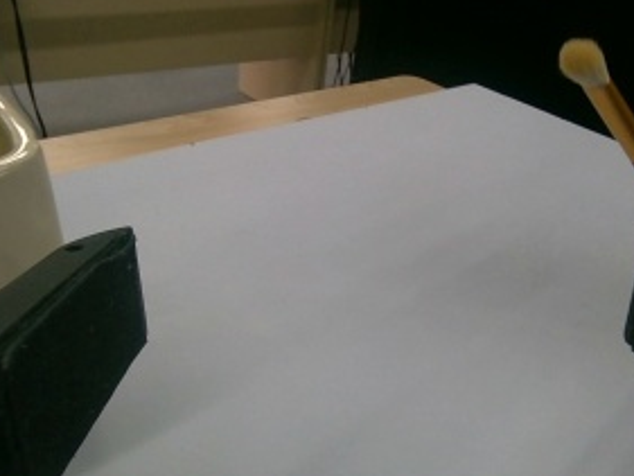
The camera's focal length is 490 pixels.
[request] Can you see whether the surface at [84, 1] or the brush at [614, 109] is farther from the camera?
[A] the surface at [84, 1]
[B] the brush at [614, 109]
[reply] [A] the surface at [84, 1]
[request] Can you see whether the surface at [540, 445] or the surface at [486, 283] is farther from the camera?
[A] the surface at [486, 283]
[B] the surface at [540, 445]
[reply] [A] the surface at [486, 283]
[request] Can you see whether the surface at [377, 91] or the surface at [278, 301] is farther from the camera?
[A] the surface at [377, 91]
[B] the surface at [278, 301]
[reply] [A] the surface at [377, 91]
